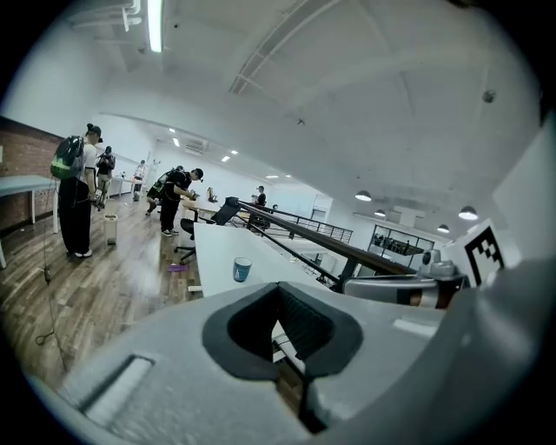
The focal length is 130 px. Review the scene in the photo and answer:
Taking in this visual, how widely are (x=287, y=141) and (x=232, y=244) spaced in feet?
10.992

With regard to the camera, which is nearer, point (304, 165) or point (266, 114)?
point (266, 114)

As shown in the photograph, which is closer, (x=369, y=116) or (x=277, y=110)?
(x=369, y=116)

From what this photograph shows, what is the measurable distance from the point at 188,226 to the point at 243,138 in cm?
236.3

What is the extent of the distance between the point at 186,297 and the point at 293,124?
4.106m

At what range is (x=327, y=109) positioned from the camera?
2209mm

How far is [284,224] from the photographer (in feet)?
3.920

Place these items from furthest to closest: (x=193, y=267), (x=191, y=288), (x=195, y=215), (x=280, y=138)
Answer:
(x=280, y=138), (x=195, y=215), (x=193, y=267), (x=191, y=288)

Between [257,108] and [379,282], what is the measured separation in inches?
147.44

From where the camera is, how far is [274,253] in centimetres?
100.8

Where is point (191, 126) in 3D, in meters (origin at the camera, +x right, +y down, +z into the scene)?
(-1.757, -1.930, 2.057)

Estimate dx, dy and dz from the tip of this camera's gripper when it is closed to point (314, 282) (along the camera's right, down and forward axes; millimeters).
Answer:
(210, 305, 597)

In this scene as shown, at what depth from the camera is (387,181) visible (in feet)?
12.332

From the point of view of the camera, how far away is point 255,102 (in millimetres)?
2492

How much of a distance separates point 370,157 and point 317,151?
5.213ft

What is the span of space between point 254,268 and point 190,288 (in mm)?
1014

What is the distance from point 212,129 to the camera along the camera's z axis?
91.24 inches

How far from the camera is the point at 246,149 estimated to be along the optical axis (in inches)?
114.44

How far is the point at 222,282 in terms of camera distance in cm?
50.2

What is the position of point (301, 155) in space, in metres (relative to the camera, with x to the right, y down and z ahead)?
(0.725, -1.943, 3.620)

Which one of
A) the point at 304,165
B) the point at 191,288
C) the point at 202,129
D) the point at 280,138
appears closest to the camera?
the point at 191,288

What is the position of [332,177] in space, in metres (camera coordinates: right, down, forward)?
(2.004, -1.568, 4.465)

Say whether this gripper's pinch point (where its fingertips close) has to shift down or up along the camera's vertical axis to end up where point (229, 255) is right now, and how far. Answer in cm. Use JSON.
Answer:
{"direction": "down", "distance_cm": 16.1}

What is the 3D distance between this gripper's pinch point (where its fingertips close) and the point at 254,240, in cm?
110.2

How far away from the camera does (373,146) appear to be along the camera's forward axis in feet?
8.761

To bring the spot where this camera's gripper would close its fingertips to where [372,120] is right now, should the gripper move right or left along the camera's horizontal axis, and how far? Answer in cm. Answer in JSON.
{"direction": "right", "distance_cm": 199.6}

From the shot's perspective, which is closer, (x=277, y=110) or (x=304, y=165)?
(x=277, y=110)
